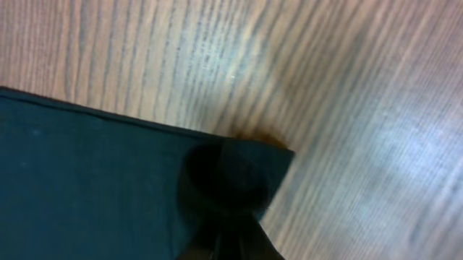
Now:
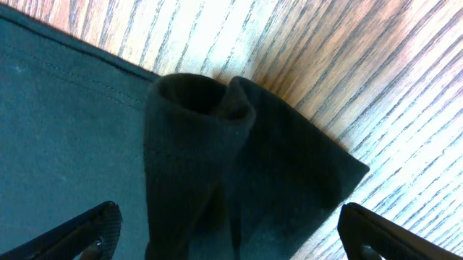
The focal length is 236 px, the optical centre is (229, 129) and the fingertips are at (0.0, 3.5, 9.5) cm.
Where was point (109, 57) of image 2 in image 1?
[94, 111]
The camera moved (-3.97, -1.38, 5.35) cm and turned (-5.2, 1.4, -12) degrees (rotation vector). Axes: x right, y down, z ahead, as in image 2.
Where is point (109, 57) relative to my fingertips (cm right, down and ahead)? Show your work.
In image 1: (94, 111)
Lens distortion: small, but there's too little parallax to triangulate reliably
Depth by eye ≈ 12.1 cm
Right of the camera = (x - centre x) * depth / focal length = (109 - 229) * 12.1 / 236 = -6.2 cm
Down from the camera = (y - centre y) * depth / focal length = (57 - 129) * 12.1 / 236 = -3.7 cm
Offset = (right, down, depth) - fingertips = (-6.2, -3.7, 12.1) - (0.0, 3.5, 9.5) = (-6.2, -7.2, 2.6) cm
Is that point where the fingertips would close? no
